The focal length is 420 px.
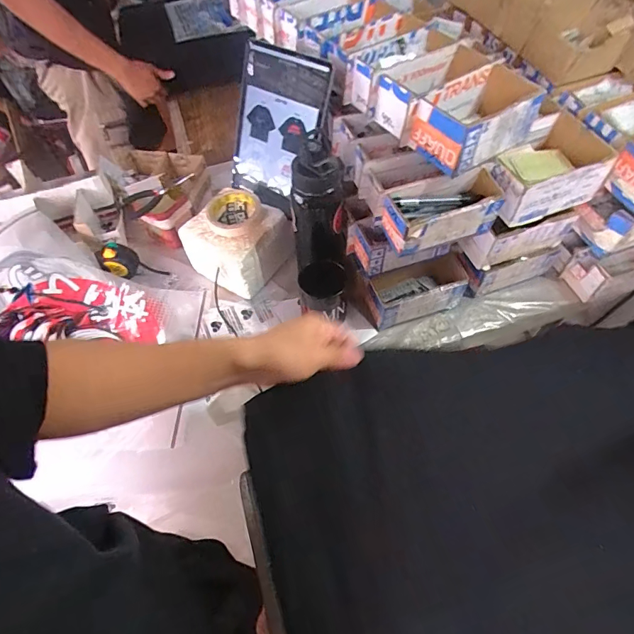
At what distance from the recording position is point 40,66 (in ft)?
3.538

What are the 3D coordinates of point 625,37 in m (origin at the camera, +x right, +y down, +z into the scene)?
(0.482, -0.436, 0.653)

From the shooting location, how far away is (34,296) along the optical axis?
2.178 feet

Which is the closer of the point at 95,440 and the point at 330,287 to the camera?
the point at 95,440

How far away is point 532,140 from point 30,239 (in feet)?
2.907

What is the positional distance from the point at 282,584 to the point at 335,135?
63.8cm

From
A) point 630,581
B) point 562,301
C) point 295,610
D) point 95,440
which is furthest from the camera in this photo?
point 562,301

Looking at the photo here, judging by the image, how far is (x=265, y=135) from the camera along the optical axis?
0.718 metres

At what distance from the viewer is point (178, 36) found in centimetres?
119.9

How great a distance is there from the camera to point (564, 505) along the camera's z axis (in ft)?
1.344

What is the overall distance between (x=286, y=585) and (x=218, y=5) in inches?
66.07

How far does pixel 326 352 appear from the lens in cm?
43.8

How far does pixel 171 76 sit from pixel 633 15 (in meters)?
1.048

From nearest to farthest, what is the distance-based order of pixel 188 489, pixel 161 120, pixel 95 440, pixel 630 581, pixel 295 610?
pixel 630 581, pixel 295 610, pixel 95 440, pixel 188 489, pixel 161 120

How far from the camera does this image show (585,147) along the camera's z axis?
2.119ft

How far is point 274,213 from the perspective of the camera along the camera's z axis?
28.58 inches

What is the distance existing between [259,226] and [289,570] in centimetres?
50.3

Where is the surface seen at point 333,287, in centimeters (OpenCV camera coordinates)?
(2.8, -5.0, 71.0)

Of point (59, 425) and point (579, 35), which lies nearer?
point (59, 425)

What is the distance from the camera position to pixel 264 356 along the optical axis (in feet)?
1.325

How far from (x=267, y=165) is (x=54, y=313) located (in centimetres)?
42.5

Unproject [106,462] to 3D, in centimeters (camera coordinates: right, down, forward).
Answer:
(-29.9, 20.6, 59.3)

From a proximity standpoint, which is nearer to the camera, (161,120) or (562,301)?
(562,301)
